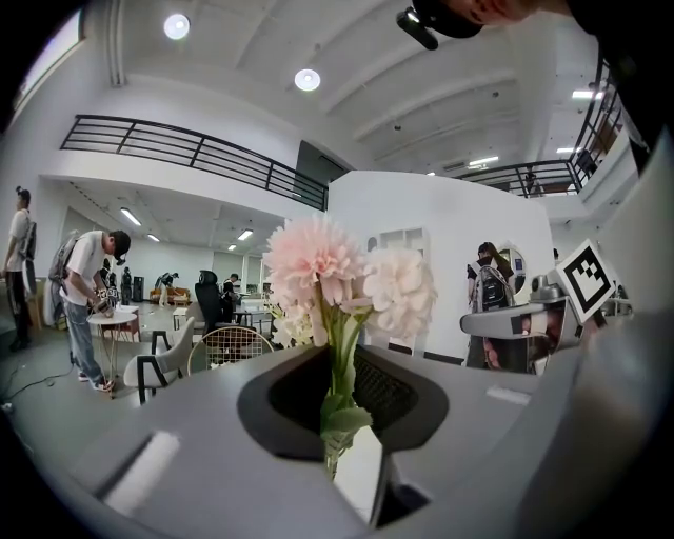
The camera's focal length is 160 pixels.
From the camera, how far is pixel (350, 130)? 498.4 centimetres
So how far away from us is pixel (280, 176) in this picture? 338.5 centimetres
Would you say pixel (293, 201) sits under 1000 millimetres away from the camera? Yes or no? No
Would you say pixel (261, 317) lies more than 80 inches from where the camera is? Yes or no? Yes
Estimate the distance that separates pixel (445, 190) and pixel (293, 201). 298.8 centimetres
